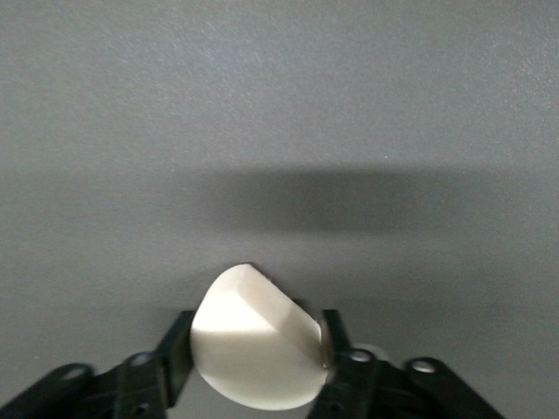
For this image, determine the depth of the small off-white rounded bun near column 254, row 353.

13.6 cm

